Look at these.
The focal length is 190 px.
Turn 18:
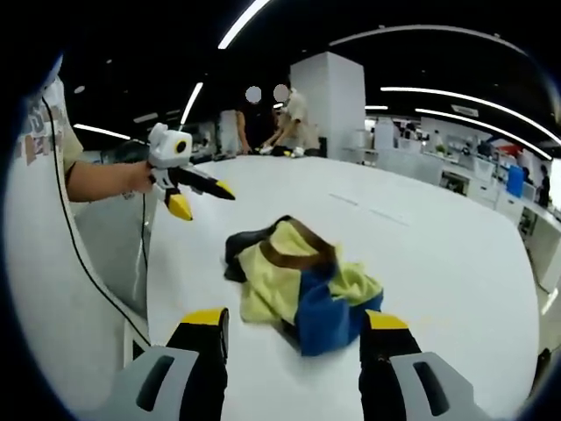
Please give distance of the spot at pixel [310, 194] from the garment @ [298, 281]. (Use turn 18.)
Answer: 439 millimeters
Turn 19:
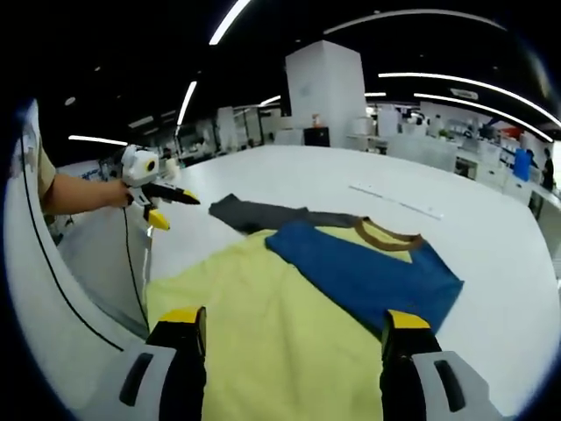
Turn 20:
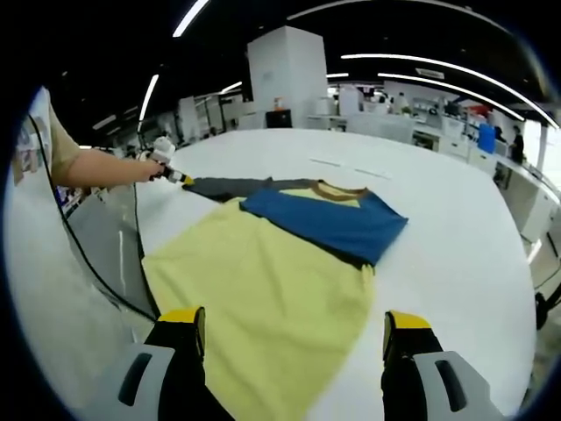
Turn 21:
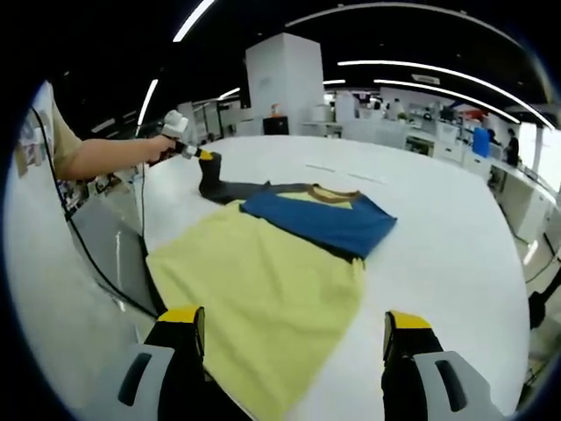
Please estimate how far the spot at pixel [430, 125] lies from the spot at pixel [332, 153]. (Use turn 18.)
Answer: 3847 millimeters
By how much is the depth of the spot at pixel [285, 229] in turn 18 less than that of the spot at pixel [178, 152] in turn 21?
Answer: 161 millimeters
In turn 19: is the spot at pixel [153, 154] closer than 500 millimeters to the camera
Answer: yes
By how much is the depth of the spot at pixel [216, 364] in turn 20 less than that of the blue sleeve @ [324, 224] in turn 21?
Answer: 186 millimeters
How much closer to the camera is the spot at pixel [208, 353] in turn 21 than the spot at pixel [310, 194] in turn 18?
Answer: 466 millimeters
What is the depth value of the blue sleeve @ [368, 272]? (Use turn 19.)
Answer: 227 millimeters
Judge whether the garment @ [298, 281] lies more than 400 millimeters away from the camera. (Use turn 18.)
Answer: no
